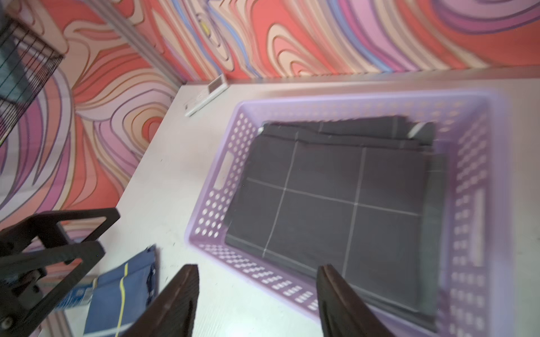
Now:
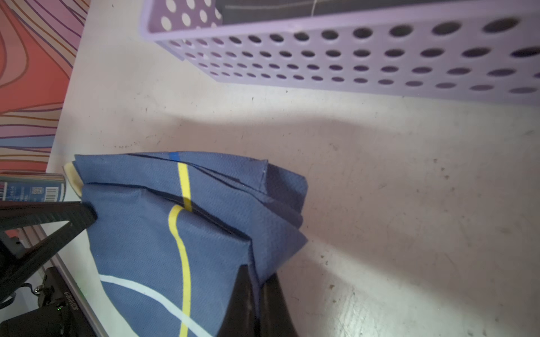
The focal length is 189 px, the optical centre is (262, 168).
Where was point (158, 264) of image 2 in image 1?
out of view
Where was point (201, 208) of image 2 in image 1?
out of view
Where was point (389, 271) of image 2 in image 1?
out of view
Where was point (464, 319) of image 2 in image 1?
out of view
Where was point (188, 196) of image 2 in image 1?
out of view
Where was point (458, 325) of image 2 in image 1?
out of view
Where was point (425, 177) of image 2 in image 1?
out of view
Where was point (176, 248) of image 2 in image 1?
out of view
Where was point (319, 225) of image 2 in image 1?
out of view
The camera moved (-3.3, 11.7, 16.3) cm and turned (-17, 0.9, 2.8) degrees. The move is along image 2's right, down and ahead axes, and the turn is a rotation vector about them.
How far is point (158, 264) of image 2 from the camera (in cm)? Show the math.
In image 1: out of view, so can't triangulate
Depth by eye ≈ 16.4 cm
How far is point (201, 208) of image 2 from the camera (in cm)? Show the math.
In image 1: out of view, so can't triangulate
Depth by eye ≈ 12.9 cm
